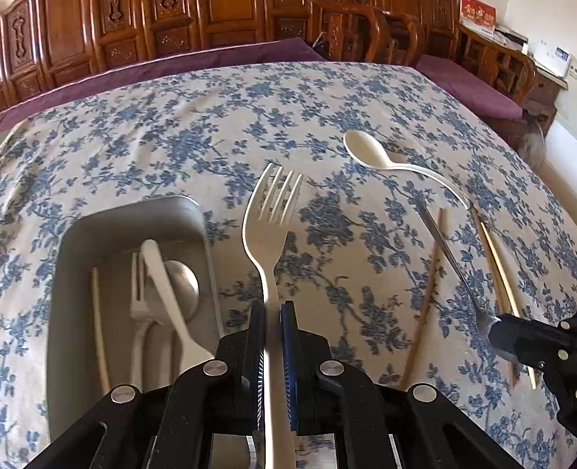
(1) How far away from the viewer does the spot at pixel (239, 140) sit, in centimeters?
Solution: Approximately 36.7 centimeters
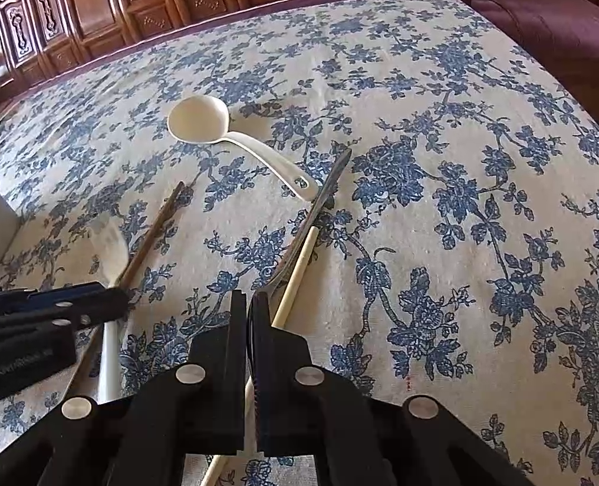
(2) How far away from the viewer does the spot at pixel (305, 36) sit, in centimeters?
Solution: Approximately 42.6 centimeters
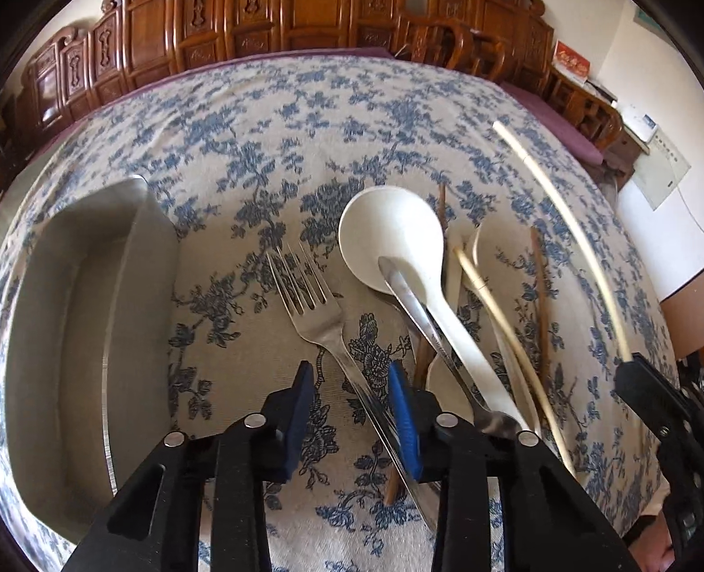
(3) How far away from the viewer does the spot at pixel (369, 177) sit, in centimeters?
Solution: Approximately 20.8 centimeters
